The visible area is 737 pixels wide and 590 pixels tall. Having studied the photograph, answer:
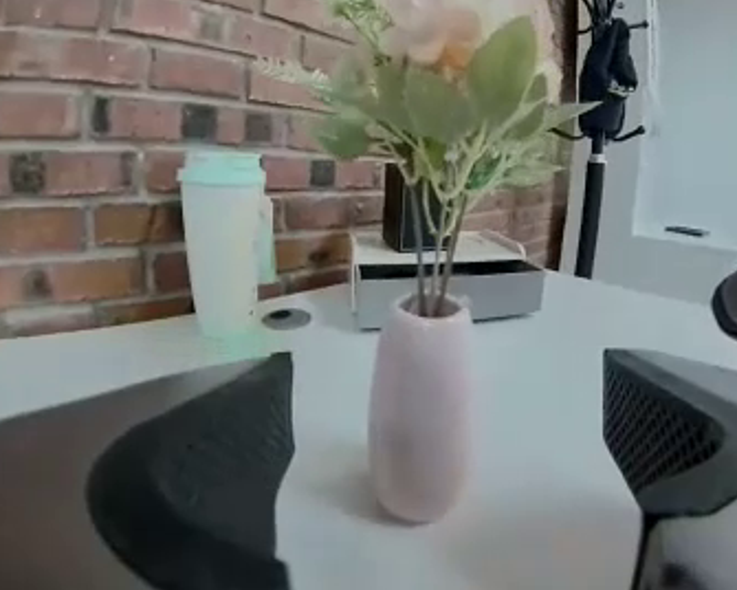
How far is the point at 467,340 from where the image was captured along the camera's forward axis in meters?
0.150

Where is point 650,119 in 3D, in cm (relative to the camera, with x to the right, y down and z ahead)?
(110.3, -64.6, 88.0)

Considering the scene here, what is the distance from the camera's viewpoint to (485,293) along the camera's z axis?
15.62 inches

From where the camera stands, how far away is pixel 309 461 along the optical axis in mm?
237

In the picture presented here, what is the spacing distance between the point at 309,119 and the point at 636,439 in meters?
0.501

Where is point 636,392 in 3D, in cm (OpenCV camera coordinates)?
(6.0, 2.7, 6.3)

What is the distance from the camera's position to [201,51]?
32.6cm

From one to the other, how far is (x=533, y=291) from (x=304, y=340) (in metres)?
0.287

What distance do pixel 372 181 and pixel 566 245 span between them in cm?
90.9

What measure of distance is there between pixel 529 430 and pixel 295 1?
576mm

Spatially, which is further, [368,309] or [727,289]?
[368,309]

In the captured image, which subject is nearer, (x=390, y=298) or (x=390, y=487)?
(x=390, y=487)

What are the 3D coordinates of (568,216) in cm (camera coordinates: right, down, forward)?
(73.3, -26.3, 105.4)

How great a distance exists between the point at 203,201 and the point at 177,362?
0.519 ft

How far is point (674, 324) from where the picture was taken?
35.6 centimetres

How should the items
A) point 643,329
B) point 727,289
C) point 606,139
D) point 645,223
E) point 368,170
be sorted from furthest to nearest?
point 645,223
point 606,139
point 368,170
point 643,329
point 727,289

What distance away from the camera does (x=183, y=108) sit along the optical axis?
0.346 meters

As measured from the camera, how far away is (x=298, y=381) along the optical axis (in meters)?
0.319

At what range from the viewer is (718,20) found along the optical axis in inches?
34.32

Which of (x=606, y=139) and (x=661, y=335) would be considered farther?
(x=606, y=139)

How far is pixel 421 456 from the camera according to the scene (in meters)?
0.160

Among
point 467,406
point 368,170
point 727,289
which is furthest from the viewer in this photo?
point 368,170

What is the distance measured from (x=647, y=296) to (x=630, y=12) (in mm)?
1029
